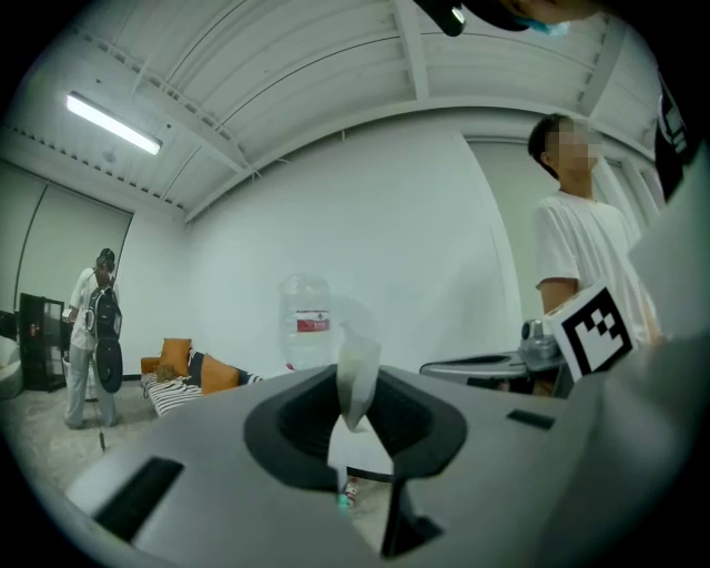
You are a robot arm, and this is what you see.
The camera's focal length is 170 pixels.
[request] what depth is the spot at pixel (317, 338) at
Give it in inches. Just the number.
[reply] 30.2
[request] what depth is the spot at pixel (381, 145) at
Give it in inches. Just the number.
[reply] 44.2
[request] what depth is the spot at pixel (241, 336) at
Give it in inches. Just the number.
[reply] 49.8
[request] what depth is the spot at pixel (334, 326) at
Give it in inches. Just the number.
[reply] 38.6
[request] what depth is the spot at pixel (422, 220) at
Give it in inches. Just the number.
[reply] 36.5
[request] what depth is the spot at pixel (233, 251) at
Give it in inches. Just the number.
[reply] 59.5
